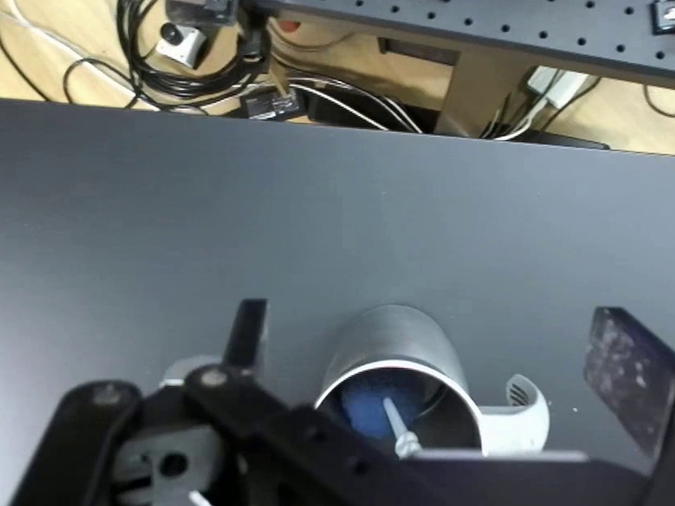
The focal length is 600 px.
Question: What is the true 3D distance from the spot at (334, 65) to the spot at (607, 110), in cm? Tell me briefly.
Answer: Straight-line distance, the spot at (334, 65) to the spot at (607, 110): 56.7cm.

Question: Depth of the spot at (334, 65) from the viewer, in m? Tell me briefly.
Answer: The spot at (334, 65) sits 1.272m from the camera.

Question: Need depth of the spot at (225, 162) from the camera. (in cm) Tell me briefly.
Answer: The estimated depth of the spot at (225, 162) from the camera is 51.6cm.

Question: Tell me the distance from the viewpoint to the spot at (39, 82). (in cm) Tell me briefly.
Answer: The spot at (39, 82) lies at roughly 135.5cm from the camera.

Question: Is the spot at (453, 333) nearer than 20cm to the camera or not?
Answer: no

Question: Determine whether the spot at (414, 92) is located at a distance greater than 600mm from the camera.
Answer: yes

